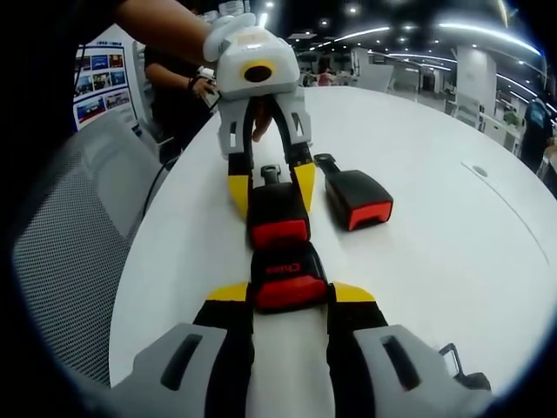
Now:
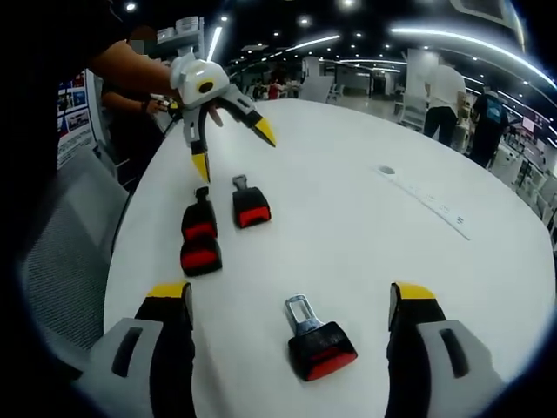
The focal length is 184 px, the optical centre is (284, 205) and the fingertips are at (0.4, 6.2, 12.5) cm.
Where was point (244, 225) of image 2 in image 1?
[352, 227]
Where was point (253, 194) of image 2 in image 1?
[364, 181]
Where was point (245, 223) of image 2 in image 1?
[355, 223]
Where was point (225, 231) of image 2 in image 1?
[320, 233]
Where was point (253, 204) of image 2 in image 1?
[371, 196]
